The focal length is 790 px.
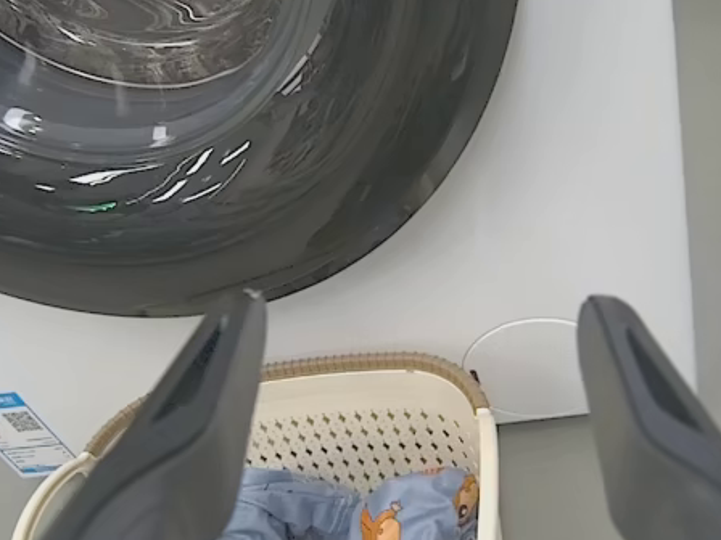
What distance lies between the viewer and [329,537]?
52.3cm

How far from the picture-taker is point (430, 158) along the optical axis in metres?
0.39

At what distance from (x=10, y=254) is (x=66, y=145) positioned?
0.07 meters

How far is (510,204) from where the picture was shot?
1.516 ft

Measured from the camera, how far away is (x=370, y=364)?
0.54 m

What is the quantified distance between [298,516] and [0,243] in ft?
0.80

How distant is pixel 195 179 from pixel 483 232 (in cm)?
17.1

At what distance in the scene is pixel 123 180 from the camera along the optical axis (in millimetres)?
458

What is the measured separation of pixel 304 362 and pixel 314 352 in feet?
0.04

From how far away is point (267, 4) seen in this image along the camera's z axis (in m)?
0.43

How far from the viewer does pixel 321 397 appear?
56.3 cm

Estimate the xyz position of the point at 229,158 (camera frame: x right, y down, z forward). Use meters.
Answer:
(-0.072, -0.061, 0.433)

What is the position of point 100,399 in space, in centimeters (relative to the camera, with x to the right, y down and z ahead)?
(-19.7, 9.7, 62.6)

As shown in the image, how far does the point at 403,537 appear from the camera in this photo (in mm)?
443

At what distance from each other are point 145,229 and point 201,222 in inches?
1.40

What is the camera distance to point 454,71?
1.167 ft

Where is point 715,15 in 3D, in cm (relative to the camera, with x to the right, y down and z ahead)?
(45.6, -32.8, 97.7)

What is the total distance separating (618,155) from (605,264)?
81 mm
